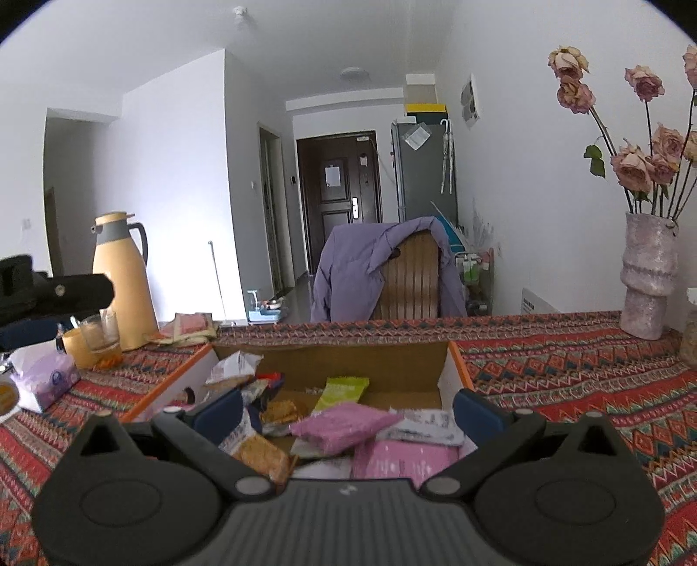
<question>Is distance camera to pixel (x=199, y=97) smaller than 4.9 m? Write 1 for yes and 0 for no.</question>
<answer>1</answer>
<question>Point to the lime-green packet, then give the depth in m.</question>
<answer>(x=344, y=388), 0.39 m</answer>
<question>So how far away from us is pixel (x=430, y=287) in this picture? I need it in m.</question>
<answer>1.16 m</answer>
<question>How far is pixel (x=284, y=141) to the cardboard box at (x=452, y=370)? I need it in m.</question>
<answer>4.43 m</answer>
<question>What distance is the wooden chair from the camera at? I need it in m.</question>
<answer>1.18 m</answer>
